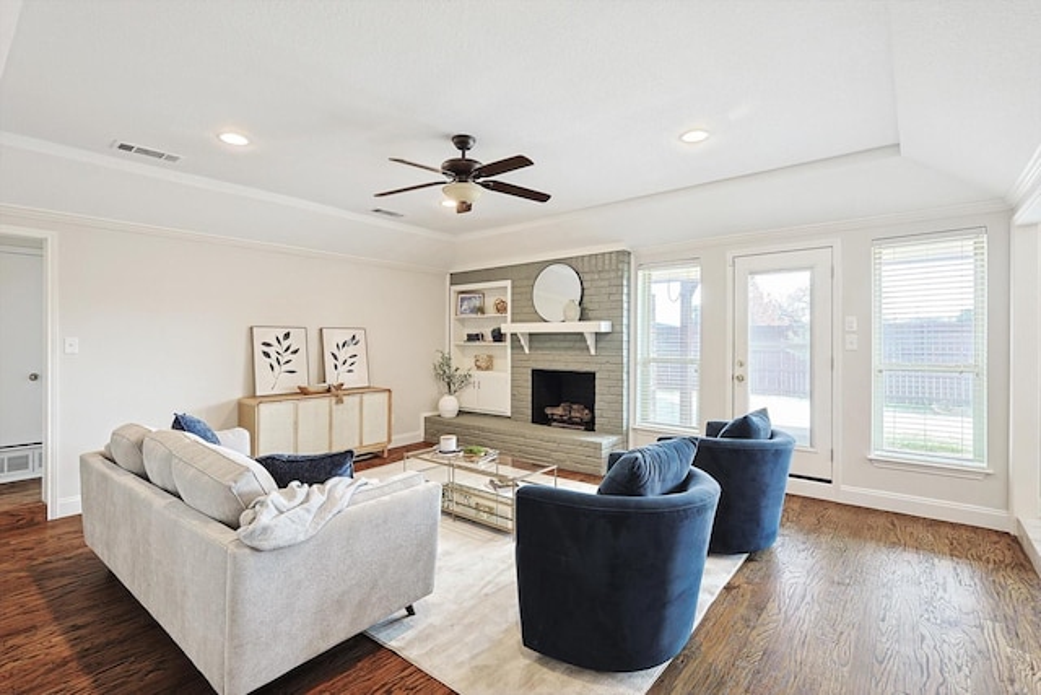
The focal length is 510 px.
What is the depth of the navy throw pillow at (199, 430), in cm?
277.9
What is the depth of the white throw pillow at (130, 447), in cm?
257.8
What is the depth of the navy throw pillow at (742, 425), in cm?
324.2
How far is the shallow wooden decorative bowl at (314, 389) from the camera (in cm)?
531.4
